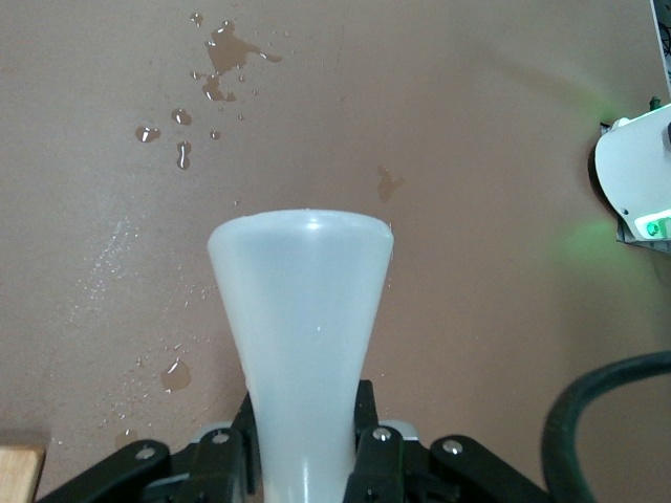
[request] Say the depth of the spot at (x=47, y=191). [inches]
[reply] 11.5
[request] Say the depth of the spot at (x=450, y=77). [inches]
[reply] 19.4
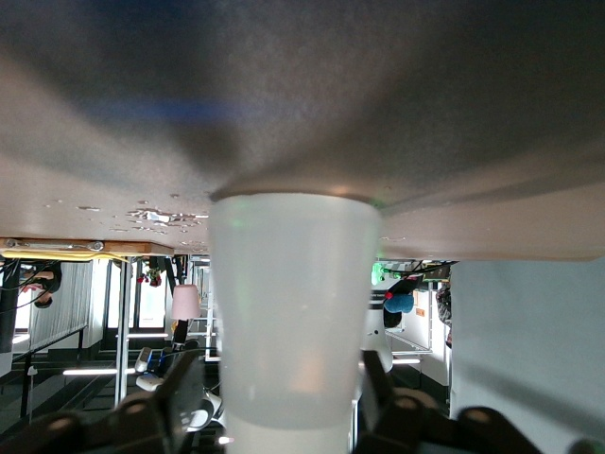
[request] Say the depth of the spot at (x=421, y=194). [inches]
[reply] 4.6
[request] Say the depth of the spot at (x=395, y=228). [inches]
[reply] 9.5
